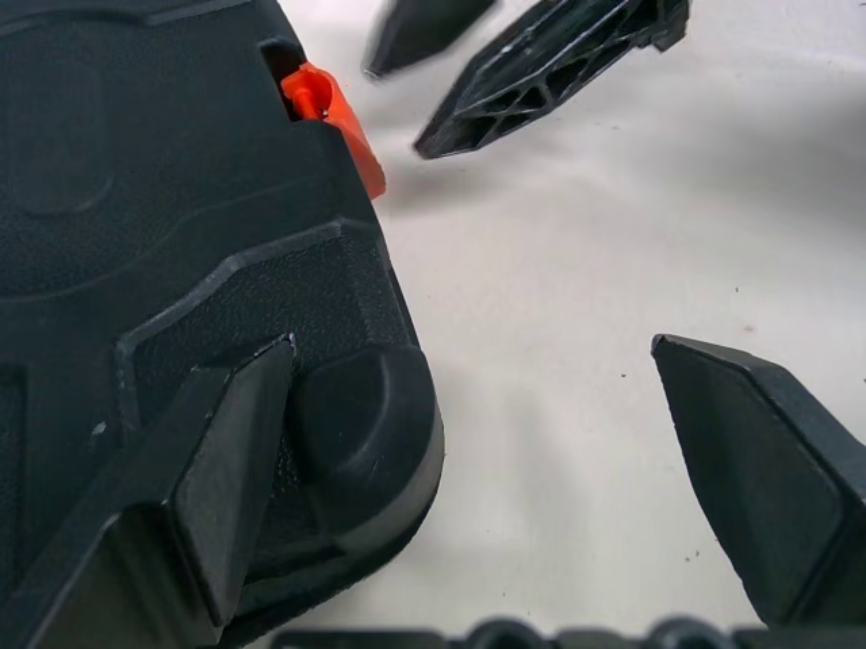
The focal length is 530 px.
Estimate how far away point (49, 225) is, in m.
0.115
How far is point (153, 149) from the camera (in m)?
0.127
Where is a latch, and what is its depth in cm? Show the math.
Position in the image: (330, 114)
Endpoints: (294, 71), (385, 175)
Size in pixels = sqrt((385 - 294)^2 + (175 - 71)^2) = 138 px
Actual size ≈ 3.8 cm
Depth = focal length * actual size / size in pixels = 530 * 3.8 / 138 = 14.6 cm
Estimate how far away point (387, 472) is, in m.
0.091
